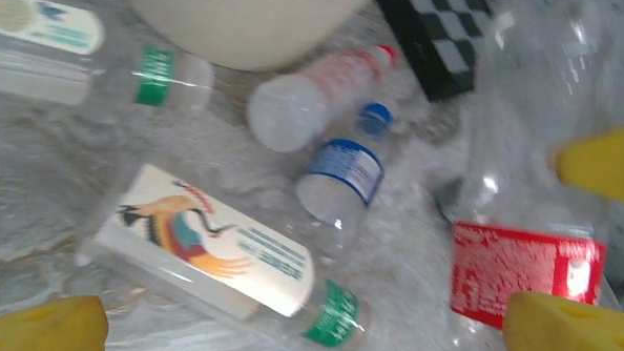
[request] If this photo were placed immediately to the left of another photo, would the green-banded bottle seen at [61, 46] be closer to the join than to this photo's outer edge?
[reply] No
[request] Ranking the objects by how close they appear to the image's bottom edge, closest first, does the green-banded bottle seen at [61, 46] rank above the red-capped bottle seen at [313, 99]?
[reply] No
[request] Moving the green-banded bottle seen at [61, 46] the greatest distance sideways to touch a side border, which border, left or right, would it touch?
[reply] Right
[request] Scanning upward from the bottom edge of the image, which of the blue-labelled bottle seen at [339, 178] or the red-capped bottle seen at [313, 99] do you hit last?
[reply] The red-capped bottle
